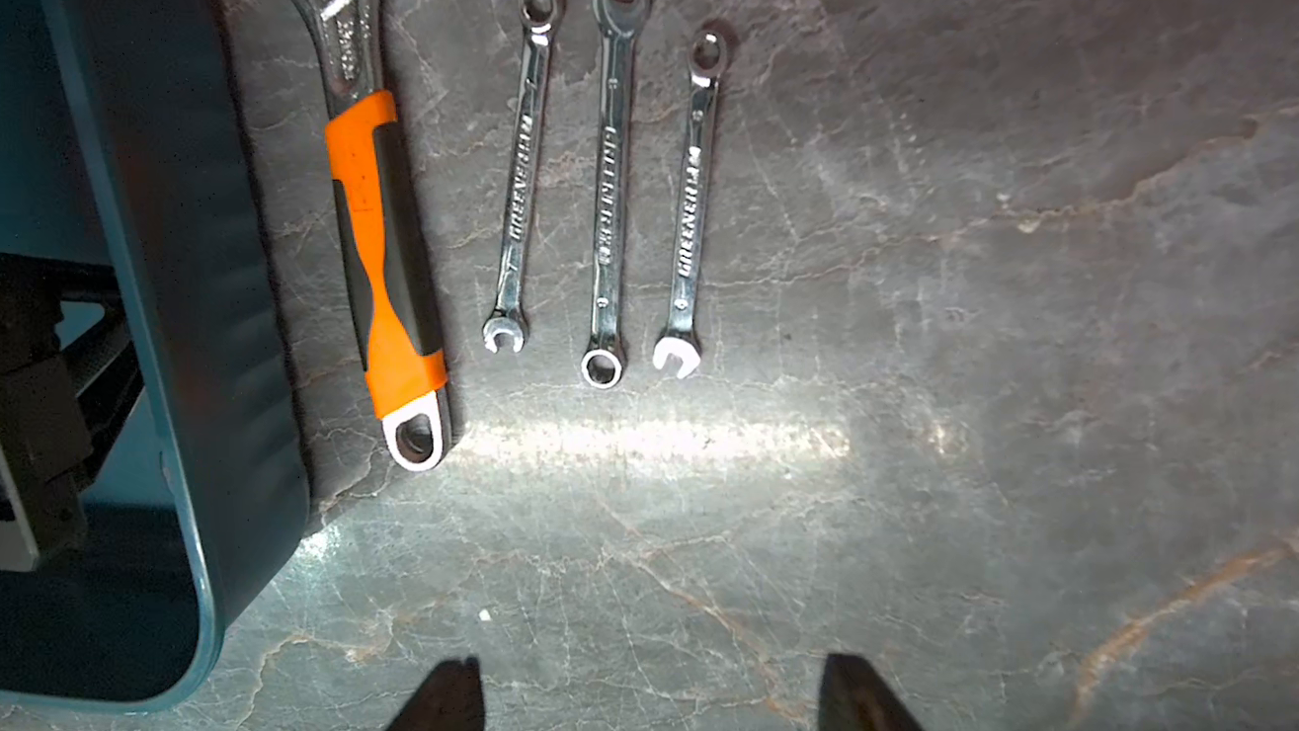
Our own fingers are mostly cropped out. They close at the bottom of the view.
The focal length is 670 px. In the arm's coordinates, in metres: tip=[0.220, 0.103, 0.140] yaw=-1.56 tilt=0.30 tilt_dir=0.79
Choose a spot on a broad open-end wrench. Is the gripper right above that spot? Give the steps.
Broad open-end wrench: pixel (616, 14)
Going straight down, the gripper lands at: (730, 383)
Offset right in the picture ≈ -0.037 m
Offset up in the picture ≈ 0.105 m
Picture right, in the arm's axes = (cos(yaw), sin(yaw)) = (cos(-1.56), sin(-1.56)) = (0.011, -1.000)
Picture up, in the arm's axes = (-sin(yaw), cos(yaw)) = (1.000, 0.011)
Move = offset right * picture right + offset up * picture up = -0.037 * (0.011, -1.000) + 0.105 * (1.000, 0.011) = (0.105, 0.038) m
Target = tip + move = (0.220, 0.103) + (0.105, 0.038) = (0.325, 0.141) m
Distance to move = sqrt(0.105^2 + 0.038^2) = 0.112 m
Lined up (within 0.02 m)? 0.112 >= 0.02, so no
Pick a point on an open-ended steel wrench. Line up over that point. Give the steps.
Open-ended steel wrench: pixel (676, 347)
Going straight down, the gripper lands at: (730, 383)
Offset right in the picture ≈ -0.019 m
Offset up in the picture ≈ 0.011 m
Picture right, in the arm's axes = (cos(yaw), sin(yaw)) = (cos(-1.56), sin(-1.56)) = (0.011, -1.000)
Picture up, in the arm's axes = (-sin(yaw), cos(yaw)) = (1.000, 0.011)
Move = offset right * picture right + offset up * picture up = -0.019 * (0.011, -1.000) + 0.011 * (1.000, 0.011) = (0.011, 0.019) m
Target = tip + move = (0.220, 0.103) + (0.011, 0.019) = (0.231, 0.122) m
Distance to move = sqrt(0.011^2 + 0.019^2) = 0.022 m
Lined up before moving (within 0.02 m)? 0.022 >= 0.02, so no
